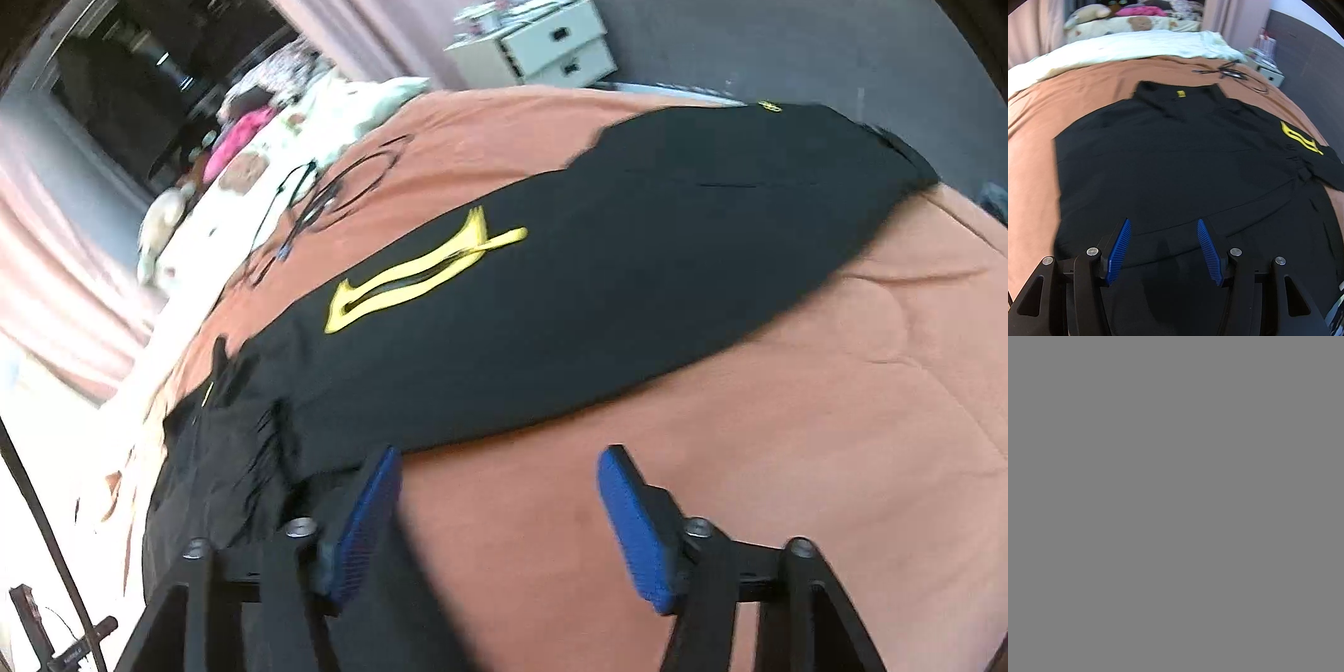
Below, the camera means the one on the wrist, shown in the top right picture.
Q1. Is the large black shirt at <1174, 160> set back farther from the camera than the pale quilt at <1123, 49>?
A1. no

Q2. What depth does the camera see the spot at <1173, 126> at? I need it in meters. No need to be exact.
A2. Approximately 0.30 meters.

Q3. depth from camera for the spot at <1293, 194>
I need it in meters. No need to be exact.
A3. Close to 0.25 meters.

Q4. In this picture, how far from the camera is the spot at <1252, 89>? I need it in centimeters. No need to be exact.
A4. I'd say 50 centimeters.

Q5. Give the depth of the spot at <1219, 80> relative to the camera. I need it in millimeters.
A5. Somewhere near 493 millimeters.

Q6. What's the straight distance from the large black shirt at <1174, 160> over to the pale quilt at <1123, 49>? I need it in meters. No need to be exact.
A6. 0.62 meters or so.

